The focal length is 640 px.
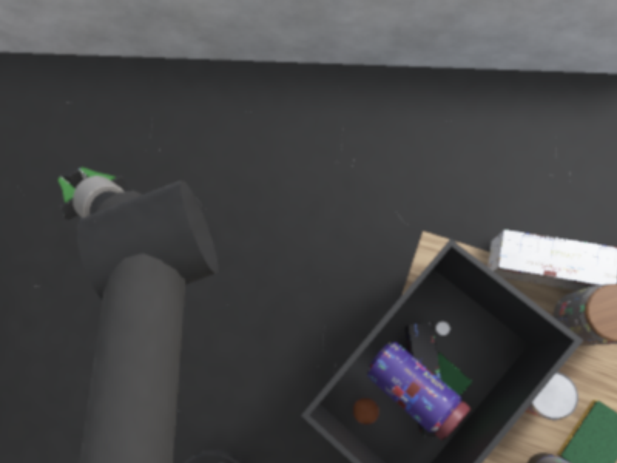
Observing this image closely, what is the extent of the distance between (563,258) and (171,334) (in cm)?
61.6

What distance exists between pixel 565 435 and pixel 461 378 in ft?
0.57

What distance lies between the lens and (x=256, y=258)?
3.559 ft

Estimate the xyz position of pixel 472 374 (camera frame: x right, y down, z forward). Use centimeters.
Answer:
(25.6, 22.4, 102.0)

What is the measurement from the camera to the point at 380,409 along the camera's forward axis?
101.9cm

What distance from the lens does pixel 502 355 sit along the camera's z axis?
3.354 feet

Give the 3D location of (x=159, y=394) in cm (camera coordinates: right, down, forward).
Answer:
(-13.5, 14.7, 56.4)

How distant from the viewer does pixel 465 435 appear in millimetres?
937

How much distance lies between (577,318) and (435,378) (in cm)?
21.3

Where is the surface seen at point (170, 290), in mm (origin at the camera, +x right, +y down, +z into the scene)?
(-137, 59, 619)

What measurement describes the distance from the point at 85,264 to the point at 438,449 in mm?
646

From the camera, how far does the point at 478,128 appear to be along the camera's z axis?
1.10 metres

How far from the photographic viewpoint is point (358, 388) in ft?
3.37

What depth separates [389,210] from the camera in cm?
108.3

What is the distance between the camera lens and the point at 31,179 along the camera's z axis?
114.6 centimetres

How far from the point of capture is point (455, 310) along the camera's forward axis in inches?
40.96
